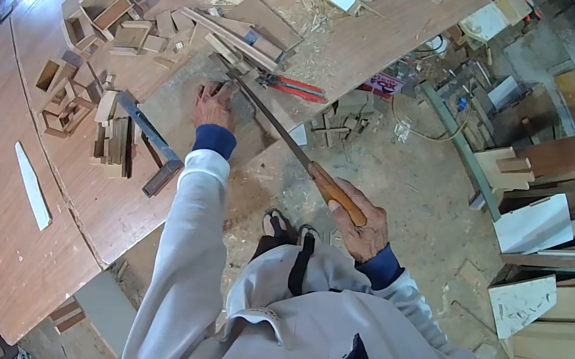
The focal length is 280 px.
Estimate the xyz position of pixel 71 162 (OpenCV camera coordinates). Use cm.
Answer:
(-56.1, -5.5, 58.5)

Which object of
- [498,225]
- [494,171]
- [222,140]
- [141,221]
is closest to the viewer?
[222,140]

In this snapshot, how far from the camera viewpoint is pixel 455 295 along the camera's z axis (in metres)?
1.367

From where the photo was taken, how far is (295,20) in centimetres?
58.9

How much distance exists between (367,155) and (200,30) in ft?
3.243

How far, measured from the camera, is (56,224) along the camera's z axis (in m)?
0.574

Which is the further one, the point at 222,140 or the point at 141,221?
the point at 141,221

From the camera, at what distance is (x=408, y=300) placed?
0.379 m

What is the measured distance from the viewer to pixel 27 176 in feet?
1.893

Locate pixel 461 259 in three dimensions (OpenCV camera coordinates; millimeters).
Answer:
(1032, 432, 1375)

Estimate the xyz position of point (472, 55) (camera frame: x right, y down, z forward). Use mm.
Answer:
(1088, -721, 1261)

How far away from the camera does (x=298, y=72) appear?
58.7 cm

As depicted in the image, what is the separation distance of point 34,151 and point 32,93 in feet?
0.649

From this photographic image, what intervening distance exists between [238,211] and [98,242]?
0.787 meters

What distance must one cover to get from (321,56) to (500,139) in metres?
1.366

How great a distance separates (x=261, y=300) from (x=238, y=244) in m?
0.925

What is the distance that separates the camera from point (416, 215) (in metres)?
1.364

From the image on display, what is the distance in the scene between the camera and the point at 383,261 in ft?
1.278

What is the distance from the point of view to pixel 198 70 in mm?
547

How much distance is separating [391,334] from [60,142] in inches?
33.26

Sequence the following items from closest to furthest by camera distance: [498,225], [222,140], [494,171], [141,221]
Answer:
1. [222,140]
2. [141,221]
3. [494,171]
4. [498,225]

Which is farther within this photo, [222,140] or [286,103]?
[286,103]
